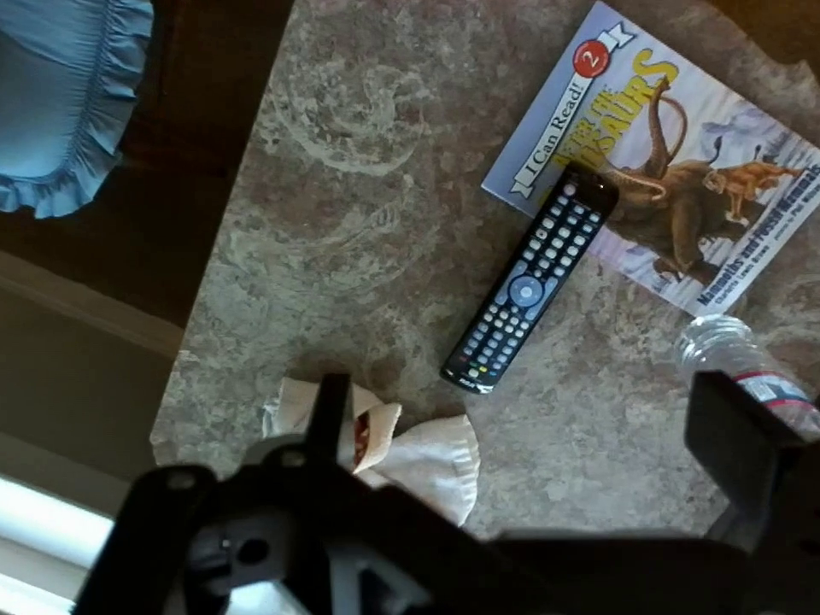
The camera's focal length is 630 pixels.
Q1. how long is the magazine located at (723,180)
A1. approx. 224mm

Q2. Longest visible extent of the black remote control located at (583,197)?
A2. approx. 204mm

Q3. Now determine: the bundled white cloth located at (427,459) or the magazine located at (723,180), which is farther from the camera?
A3. the bundled white cloth

Q4. teleop here, will the black remote control located at (583,197) fit between the pads at 70mm open?
A4. yes

Q5. What's the distance to the black remote control located at (583,197) from the camera position?
A5. approx. 456mm

